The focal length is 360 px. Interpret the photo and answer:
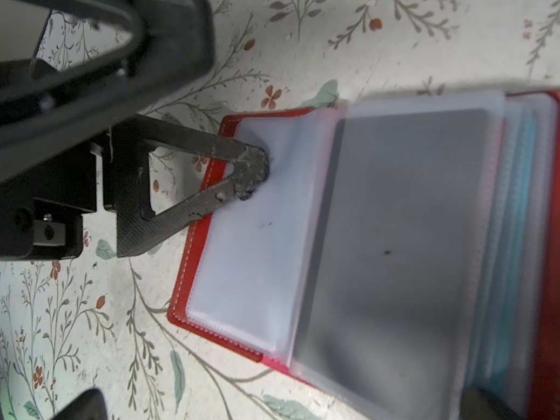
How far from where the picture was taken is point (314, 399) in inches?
5.44

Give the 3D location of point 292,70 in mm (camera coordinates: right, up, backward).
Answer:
(6, 63, -175)

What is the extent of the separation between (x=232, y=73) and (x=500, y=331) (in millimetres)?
170

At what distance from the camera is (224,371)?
0.168m

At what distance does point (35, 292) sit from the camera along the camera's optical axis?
12.29 inches

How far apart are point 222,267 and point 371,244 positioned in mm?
73

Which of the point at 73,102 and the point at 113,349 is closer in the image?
the point at 73,102

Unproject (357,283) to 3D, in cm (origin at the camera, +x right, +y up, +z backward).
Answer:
(2.6, -2.3, -12.2)

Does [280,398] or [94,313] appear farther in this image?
[94,313]

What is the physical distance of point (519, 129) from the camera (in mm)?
101

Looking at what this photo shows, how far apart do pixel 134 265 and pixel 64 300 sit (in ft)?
0.301

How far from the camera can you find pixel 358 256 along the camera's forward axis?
0.124 m

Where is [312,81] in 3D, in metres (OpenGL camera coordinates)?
(0.015, 0.055, -0.166)

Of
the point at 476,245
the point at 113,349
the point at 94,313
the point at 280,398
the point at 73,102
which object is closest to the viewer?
the point at 73,102

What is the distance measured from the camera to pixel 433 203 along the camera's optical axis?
0.112 m

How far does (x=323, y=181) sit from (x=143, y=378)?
0.485 ft

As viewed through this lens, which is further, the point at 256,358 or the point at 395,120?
the point at 256,358

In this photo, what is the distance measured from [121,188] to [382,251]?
0.119 metres

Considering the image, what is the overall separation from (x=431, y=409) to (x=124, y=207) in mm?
142

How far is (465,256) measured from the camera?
0.104 metres

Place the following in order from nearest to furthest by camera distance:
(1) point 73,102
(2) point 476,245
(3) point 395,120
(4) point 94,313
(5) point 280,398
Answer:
(1) point 73,102, (2) point 476,245, (3) point 395,120, (5) point 280,398, (4) point 94,313

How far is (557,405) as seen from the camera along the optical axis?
0.091 meters

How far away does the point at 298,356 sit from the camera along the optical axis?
131 millimetres
